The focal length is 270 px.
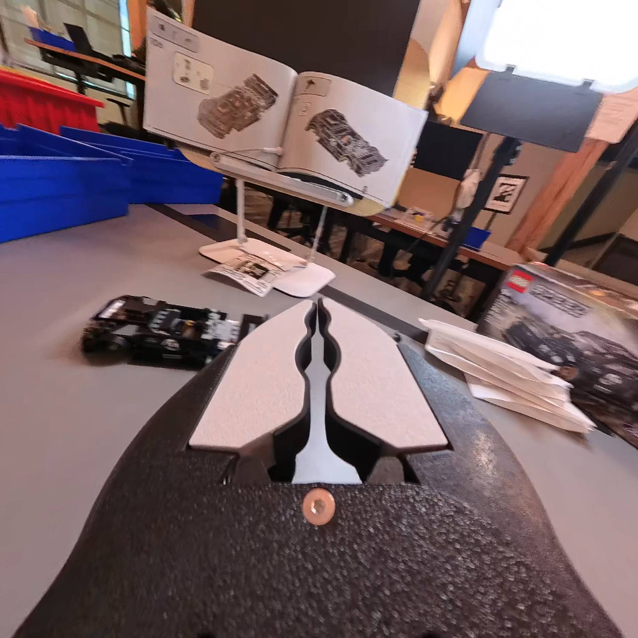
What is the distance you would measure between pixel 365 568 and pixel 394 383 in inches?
1.80

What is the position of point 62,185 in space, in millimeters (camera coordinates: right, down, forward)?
(-371, -192, 387)

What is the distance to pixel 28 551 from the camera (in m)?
0.134

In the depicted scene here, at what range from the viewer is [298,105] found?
359mm

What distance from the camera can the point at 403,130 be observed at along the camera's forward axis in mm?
348

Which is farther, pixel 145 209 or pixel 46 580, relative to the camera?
pixel 145 209

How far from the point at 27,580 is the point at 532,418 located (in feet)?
1.496

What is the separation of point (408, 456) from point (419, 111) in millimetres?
427

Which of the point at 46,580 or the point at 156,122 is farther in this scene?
the point at 156,122

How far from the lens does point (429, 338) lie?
1.384ft

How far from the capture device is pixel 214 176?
2.402 feet

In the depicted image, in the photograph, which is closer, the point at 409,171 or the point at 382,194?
the point at 382,194

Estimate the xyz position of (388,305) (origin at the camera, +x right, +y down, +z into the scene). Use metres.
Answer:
(0.133, -0.026, 0.510)

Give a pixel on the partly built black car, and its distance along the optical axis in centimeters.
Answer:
[162,333], 25.1 centimeters

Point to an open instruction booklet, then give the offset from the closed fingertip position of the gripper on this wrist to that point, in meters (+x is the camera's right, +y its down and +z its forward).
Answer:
(276, 124), offset (-0.059, -0.260, 0.225)

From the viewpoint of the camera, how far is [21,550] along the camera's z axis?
134mm

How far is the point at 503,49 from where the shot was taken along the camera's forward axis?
0.382m

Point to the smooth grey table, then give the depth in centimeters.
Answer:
[68, 397], 20.4 centimeters

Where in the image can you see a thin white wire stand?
(307, 279)

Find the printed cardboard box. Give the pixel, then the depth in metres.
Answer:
[569, 328], 0.379 metres

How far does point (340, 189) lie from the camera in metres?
0.395

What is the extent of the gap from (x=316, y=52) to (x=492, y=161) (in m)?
0.339
